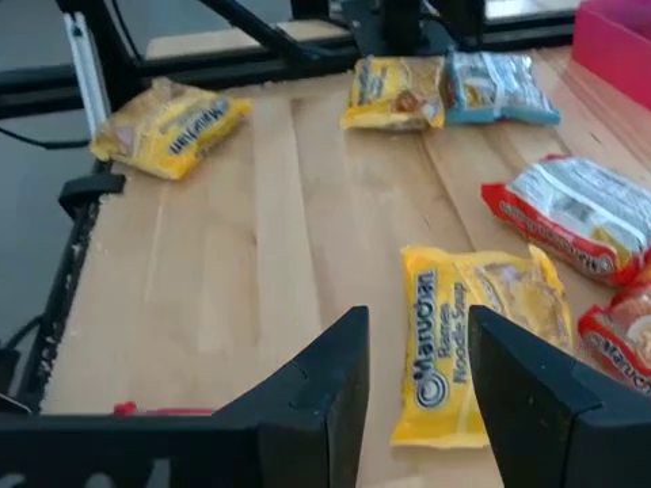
Is the pale blue packet at x=491, y=88 within 0.049 m of the gripper's line of approach? Write 1 for yes and 0 for no.
0

Is the yellow packet at x=395, y=100 within 0.016 m of the gripper's line of approach? Write 1 for yes and 0 for no.
0

Report the distance the pale blue packet at x=491, y=88 lies ahead of the fingertips along the gripper's heading. Answer in m. Round it.
It's 0.42 m.

